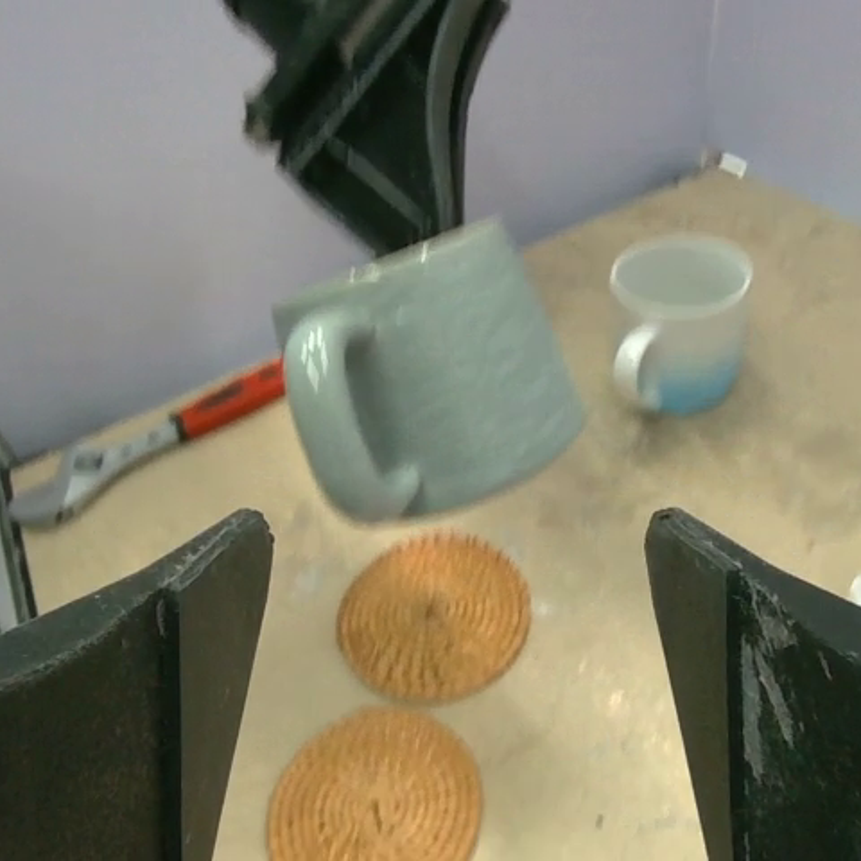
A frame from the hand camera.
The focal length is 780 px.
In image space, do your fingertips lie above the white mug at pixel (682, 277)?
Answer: no
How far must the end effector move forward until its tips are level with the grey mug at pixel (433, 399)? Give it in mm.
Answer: approximately 86 millimeters
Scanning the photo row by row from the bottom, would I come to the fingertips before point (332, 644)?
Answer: no
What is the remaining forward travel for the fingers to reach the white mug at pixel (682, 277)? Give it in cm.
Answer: approximately 34.0 centimeters
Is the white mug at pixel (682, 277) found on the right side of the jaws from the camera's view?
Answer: yes
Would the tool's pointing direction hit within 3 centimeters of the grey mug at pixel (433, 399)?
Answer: no
